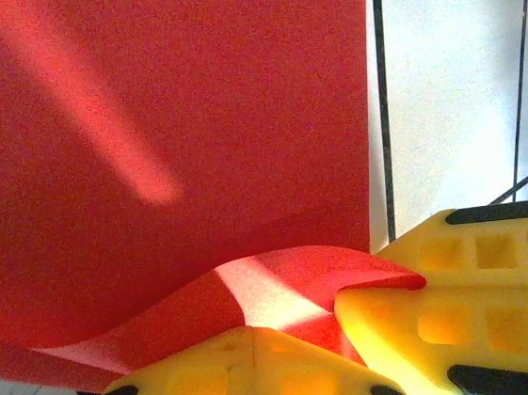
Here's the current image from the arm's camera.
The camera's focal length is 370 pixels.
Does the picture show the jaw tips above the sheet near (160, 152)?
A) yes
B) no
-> B)
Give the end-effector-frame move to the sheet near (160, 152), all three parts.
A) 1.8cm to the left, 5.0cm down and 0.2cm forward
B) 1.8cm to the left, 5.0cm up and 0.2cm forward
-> B)
